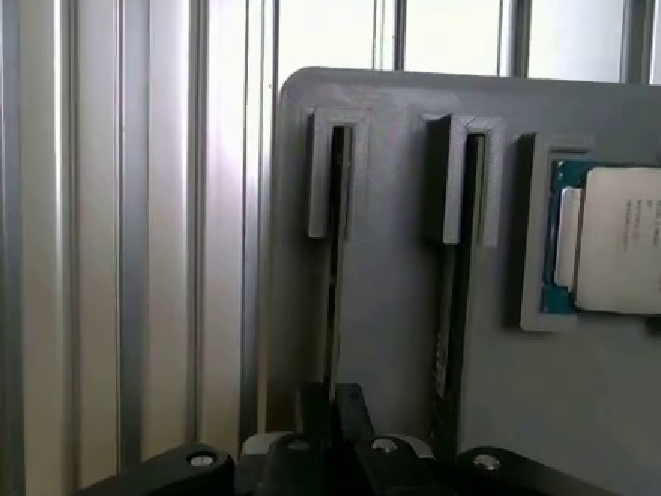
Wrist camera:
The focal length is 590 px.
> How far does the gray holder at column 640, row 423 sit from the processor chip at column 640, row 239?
6.2 cm
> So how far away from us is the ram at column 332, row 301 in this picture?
17.3 cm
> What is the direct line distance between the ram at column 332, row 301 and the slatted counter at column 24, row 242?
9.8 cm
